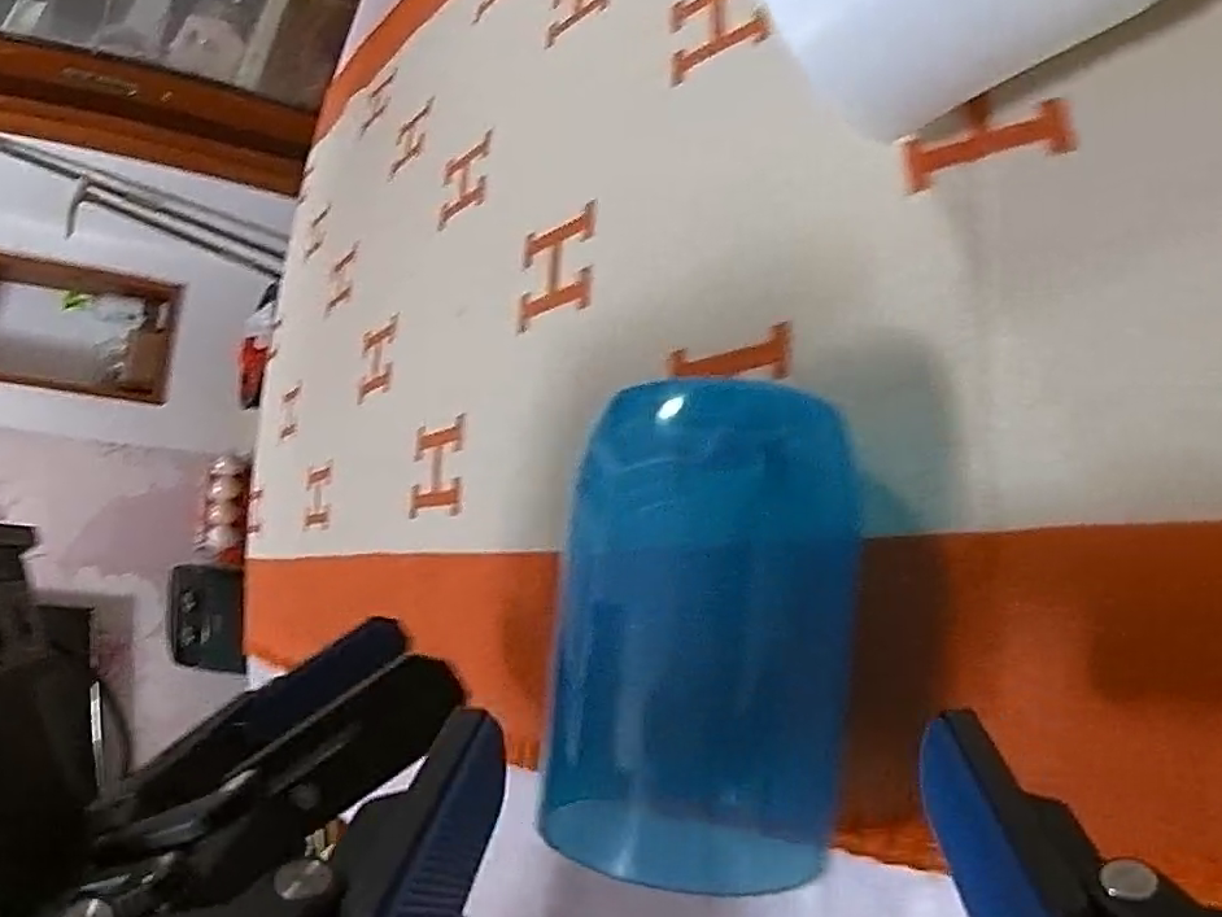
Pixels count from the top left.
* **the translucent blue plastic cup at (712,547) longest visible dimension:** 10.0cm.
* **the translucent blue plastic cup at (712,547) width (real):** 5.9cm.
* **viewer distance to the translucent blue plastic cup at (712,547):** 14.8cm.
